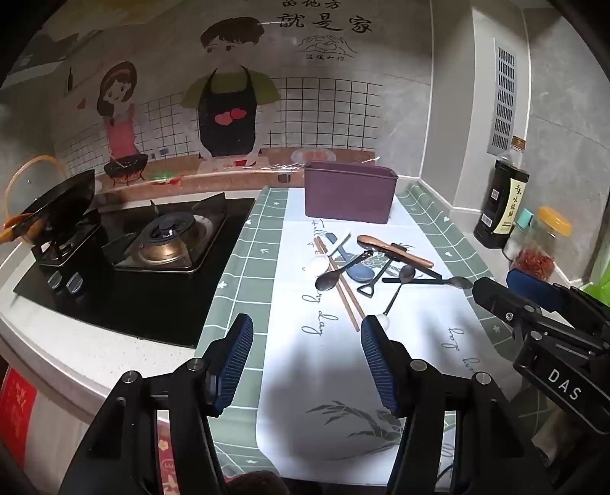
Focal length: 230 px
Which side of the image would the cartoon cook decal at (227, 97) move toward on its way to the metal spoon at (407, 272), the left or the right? right
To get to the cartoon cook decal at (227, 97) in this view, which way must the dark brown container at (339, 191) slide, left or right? left
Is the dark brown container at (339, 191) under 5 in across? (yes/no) no
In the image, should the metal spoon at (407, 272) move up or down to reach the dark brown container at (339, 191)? up
